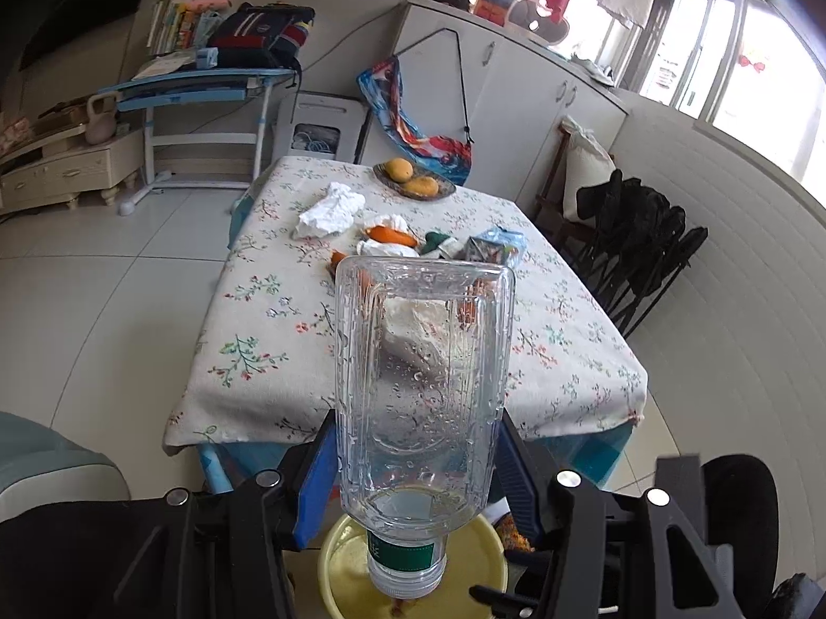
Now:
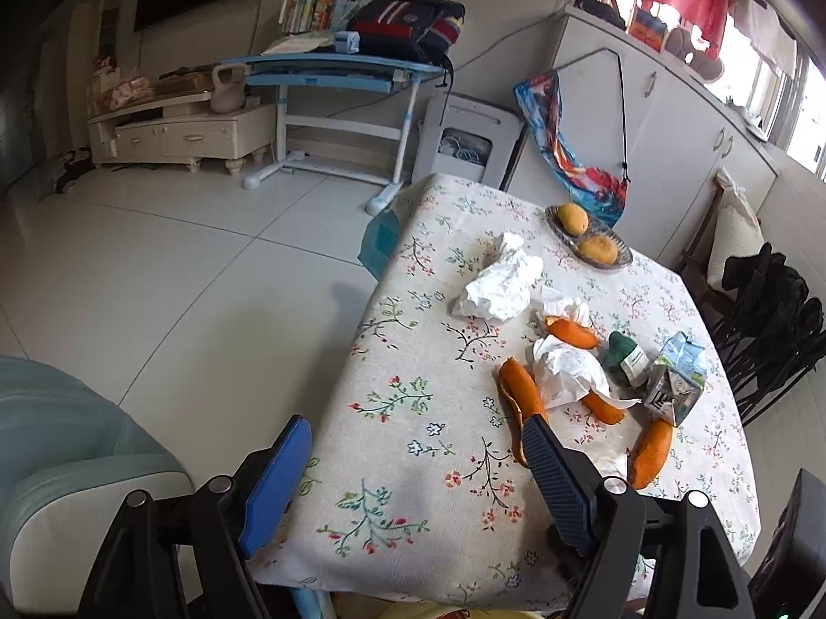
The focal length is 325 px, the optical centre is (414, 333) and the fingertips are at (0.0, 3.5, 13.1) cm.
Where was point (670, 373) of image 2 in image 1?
[475, 241]
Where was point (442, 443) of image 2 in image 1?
[291, 308]
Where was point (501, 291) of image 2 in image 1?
[328, 217]
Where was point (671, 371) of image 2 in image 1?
[476, 240]
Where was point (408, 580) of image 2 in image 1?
[280, 397]
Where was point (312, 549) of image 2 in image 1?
[206, 388]
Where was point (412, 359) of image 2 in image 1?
[265, 266]
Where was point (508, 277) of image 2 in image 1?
[332, 207]
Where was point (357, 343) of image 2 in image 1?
[226, 264]
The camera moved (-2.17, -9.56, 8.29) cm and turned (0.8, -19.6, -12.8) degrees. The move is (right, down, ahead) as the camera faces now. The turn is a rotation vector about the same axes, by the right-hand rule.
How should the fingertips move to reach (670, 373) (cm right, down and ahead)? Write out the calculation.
Match in image 1: (475, 241)
Lens distortion: too large to triangulate
Depth ≈ 20.1 cm
Right of the camera ≈ 20.9 cm
Down from the camera ≈ 3.2 cm
Offset = (right, down, depth) - fingertips = (20.9, 3.2, 20.1) - (0.0, 3.5, 13.1) = (20.9, -0.3, 7.0) cm
Is that point where the fingertips would close? no
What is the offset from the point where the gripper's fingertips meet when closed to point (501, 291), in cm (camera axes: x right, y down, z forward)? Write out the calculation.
Match in image 1: (328, 217)
Lens distortion: too large to triangulate
Depth ≈ 26.6 cm
Right of the camera ≈ 7.4 cm
Down from the camera ≈ -3.5 cm
Offset = (right, down, depth) - fingertips = (7.4, -3.5, 26.6) - (0.0, 3.5, 13.1) = (7.4, -7.0, 13.5) cm
Is that point where the fingertips would close? no
